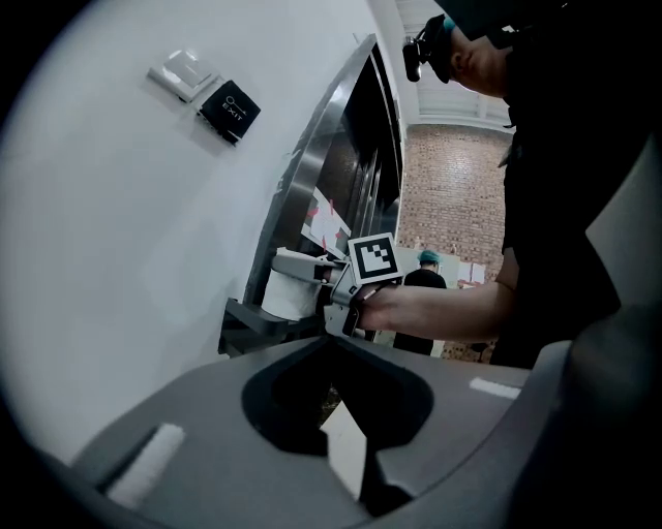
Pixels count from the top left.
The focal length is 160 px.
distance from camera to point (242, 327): 20.5 cm
